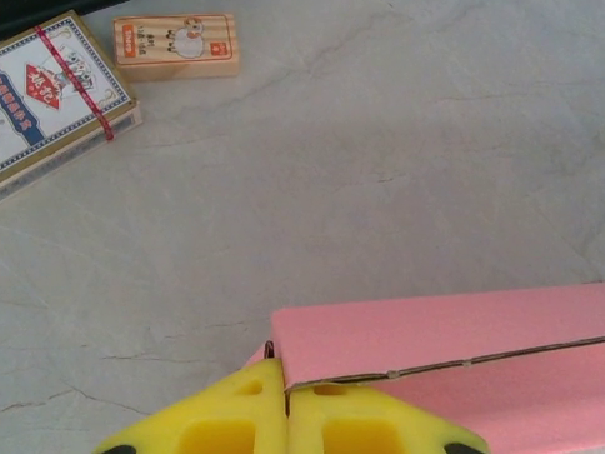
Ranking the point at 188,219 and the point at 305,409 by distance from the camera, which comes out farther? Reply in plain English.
Depth comparison of the point at 188,219 and the point at 305,409: the farther is the point at 188,219.
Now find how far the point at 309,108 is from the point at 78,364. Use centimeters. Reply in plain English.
The 3D distance between the point at 78,364 and the point at 309,108 comes to 16.3 centimeters.
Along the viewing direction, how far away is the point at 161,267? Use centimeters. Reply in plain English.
Relative to the camera, the point at 161,267 sits at a depth of 22.1 centimeters.
